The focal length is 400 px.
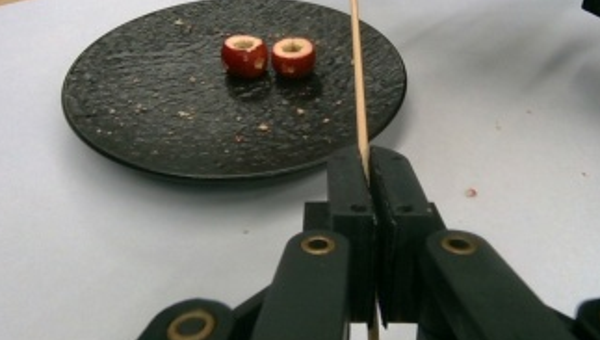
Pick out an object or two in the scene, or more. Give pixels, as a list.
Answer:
- thin skewer (355,54)

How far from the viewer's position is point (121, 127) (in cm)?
22.2

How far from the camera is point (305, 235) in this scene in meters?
0.076

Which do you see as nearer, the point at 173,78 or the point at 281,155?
the point at 281,155

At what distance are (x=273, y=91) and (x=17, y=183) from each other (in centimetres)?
14.8

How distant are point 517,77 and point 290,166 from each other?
0.676ft

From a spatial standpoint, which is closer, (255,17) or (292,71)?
(292,71)

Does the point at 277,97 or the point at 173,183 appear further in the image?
the point at 277,97

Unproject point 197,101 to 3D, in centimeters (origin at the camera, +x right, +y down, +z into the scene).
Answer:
(-6.2, -4.2, 25.1)

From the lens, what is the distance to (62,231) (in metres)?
0.195

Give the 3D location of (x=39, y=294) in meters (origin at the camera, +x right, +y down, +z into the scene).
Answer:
(-0.107, 0.051, 0.173)

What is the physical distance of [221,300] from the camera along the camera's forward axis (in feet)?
0.558

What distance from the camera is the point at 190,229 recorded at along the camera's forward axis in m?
0.195

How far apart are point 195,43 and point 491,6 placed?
0.286 metres

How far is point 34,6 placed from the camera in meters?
0.366

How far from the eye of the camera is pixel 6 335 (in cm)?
16.1

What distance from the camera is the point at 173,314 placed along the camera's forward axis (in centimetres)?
6.1

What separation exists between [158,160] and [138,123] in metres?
0.042
